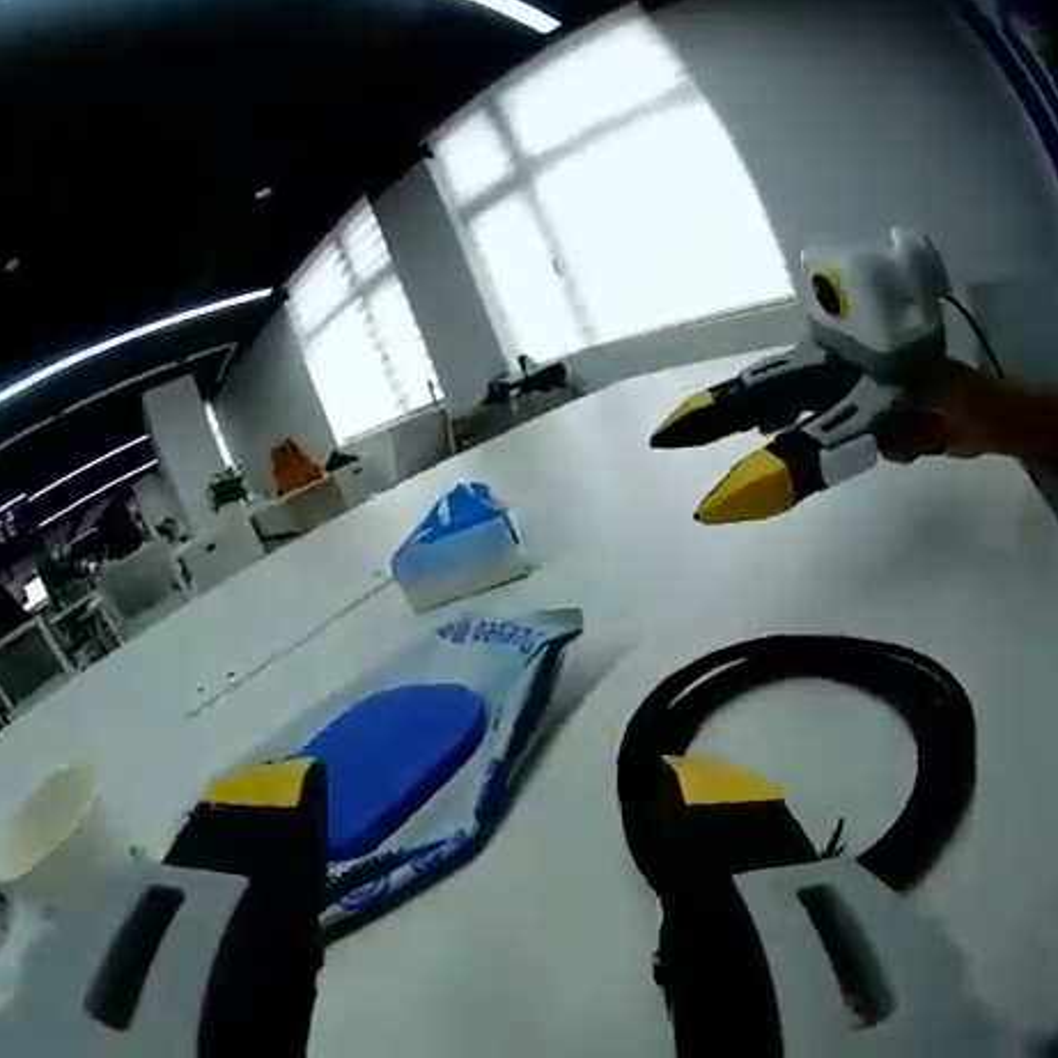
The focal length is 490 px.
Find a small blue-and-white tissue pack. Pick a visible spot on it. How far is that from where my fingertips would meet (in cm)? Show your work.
Where the fingertips would meet: pixel (489, 725), depth ~ 12.4 cm
Small blue-and-white tissue pack: pixel (467, 551), depth ~ 38.4 cm
Ahead = object depth - fingertip depth = 38.4 - 12.4 = 26.0 cm
Right of the fingertips ~ -2.3 cm
Down from the fingertips ~ -4.0 cm
Straight-line distance = sqrt(ahead**2 + right**2 + down**2) = sqrt(26.0**2 + (-2.3)**2 + (-4.0)**2) = 26.4 cm
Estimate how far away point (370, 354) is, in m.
3.612
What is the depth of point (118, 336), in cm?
272.1
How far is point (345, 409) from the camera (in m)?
4.144
